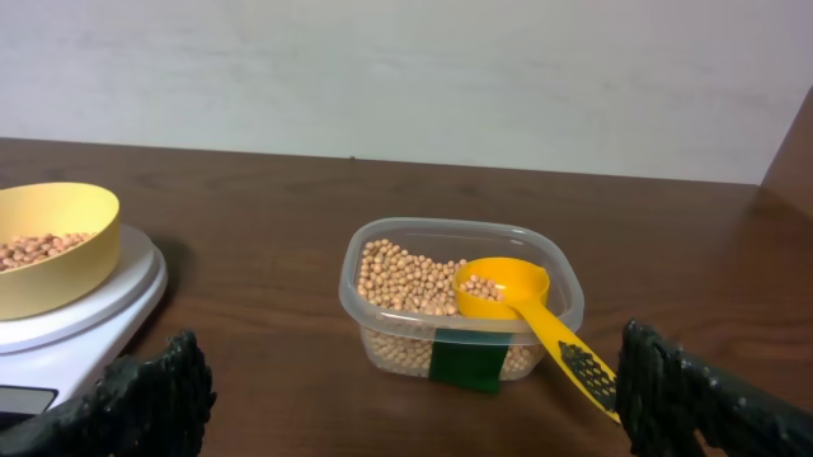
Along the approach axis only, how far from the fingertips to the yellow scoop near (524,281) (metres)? 0.181m
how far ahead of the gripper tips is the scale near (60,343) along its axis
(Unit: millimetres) 136mm
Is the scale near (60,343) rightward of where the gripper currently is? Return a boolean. false
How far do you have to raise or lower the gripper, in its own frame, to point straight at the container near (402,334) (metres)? down by 0.087m
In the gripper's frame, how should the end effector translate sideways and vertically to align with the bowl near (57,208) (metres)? left by 0.270m, then down by 0.049m
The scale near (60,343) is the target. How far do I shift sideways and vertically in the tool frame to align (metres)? left by 0.224m, then down by 0.108m
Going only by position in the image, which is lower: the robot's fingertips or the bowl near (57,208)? the robot's fingertips
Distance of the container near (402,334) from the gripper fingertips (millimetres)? 149mm
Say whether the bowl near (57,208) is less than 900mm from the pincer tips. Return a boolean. true
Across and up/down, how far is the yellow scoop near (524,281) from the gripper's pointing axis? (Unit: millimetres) right by 86mm, then down by 87mm
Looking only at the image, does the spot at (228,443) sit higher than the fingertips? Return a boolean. false
